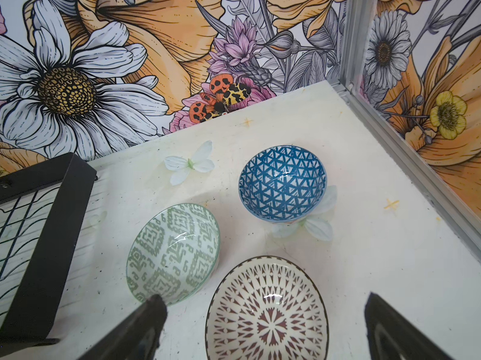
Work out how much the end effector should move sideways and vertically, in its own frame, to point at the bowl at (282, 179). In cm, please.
right by 2.6 and down by 4.6

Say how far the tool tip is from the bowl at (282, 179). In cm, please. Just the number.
23.6

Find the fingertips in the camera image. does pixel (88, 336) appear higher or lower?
lower

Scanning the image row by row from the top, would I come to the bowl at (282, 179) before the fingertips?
yes

